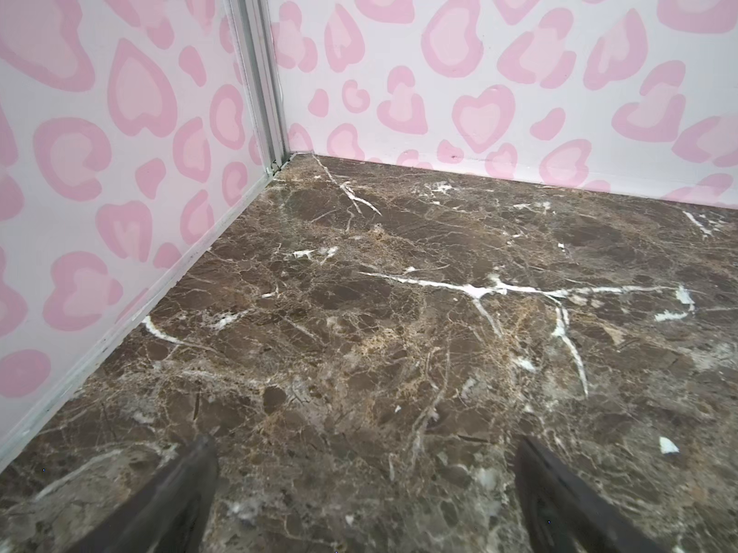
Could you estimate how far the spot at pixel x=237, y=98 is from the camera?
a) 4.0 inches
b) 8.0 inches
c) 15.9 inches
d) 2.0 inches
c

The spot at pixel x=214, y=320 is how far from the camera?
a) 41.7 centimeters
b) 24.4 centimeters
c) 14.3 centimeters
b

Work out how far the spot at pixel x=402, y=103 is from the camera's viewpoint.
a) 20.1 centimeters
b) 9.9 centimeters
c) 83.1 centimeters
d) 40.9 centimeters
d

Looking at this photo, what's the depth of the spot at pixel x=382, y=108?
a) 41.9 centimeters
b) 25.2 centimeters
a

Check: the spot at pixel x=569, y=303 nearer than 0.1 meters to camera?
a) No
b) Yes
a

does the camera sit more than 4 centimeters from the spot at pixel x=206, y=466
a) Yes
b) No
a

